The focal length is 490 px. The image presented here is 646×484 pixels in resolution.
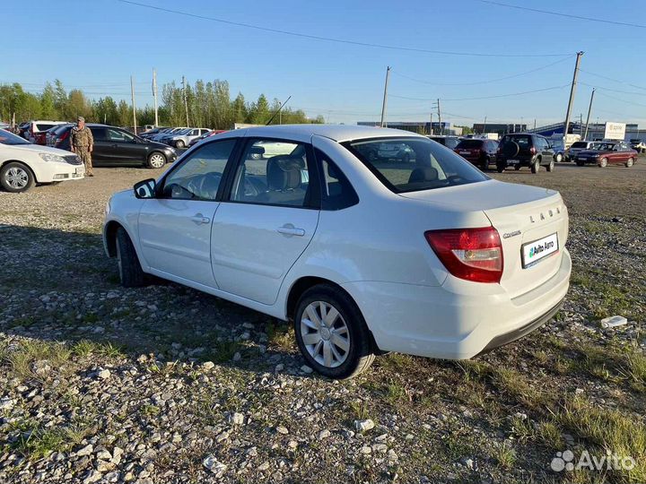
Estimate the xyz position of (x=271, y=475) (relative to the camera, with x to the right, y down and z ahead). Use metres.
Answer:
(-0.26, 1.16, 2.46)

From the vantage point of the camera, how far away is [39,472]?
243cm

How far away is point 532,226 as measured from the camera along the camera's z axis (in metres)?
2.94

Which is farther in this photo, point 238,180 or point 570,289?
point 570,289

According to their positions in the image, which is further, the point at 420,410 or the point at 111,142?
the point at 111,142

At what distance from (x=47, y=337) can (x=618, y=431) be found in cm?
401

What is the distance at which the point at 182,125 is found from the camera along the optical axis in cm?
7531

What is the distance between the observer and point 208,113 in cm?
7775

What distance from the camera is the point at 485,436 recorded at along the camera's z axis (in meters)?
2.75

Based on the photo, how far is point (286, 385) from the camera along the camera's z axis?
329 cm

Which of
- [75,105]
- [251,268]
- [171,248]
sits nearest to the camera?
[251,268]

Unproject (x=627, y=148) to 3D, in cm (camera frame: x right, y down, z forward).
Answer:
(1967, -605, 3184)

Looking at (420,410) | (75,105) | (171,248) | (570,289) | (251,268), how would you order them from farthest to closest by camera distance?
(75,105) → (570,289) → (171,248) → (251,268) → (420,410)

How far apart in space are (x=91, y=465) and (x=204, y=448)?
557mm

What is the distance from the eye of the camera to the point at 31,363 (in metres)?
3.50

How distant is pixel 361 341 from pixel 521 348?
1.51 metres

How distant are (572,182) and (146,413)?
1904 centimetres

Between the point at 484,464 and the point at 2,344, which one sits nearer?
the point at 484,464

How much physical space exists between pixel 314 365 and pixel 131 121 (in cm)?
8010

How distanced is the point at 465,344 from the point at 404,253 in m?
0.62

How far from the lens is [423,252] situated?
2699mm

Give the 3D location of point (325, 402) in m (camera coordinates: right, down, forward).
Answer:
(0.01, 1.01, 3.09)

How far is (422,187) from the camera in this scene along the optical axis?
3195mm
